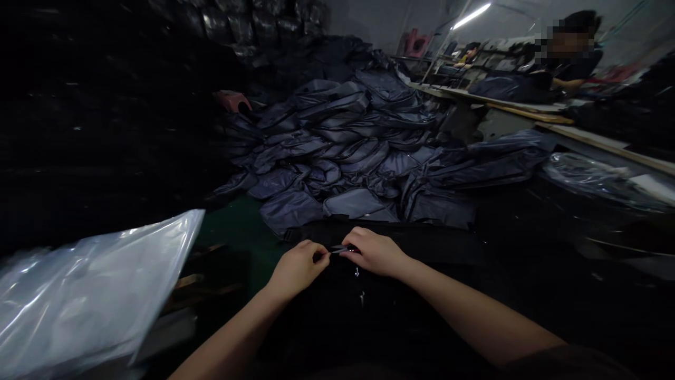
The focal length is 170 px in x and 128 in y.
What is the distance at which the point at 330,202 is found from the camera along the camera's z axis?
3.073 feet

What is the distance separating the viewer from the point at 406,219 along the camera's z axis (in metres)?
0.991

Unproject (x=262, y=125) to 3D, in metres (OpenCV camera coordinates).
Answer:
(-0.598, -0.660, 1.246)

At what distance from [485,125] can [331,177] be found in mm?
1075

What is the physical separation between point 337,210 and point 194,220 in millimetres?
592

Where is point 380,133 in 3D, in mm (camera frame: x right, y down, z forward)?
(281, -568, 1216)

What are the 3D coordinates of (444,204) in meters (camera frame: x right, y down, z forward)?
(0.592, 0.096, 0.962)

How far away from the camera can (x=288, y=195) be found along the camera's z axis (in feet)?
3.451

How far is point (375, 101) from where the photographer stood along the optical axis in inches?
43.20

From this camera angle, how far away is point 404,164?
1146mm

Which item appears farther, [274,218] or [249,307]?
[274,218]

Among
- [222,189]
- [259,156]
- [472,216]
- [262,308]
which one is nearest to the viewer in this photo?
[262,308]

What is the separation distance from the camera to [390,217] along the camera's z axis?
2.967ft

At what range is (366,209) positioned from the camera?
91.4cm

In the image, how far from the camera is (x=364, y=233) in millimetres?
320

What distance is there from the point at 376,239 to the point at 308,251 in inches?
4.89

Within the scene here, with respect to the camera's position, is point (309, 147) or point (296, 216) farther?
point (309, 147)

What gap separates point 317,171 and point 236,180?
1.784ft

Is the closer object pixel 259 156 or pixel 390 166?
pixel 390 166

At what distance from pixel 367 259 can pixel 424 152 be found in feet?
3.861

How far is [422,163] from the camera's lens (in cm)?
111.7

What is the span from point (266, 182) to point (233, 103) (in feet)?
4.215

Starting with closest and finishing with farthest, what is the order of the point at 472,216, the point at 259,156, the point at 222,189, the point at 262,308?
the point at 262,308
the point at 472,216
the point at 222,189
the point at 259,156
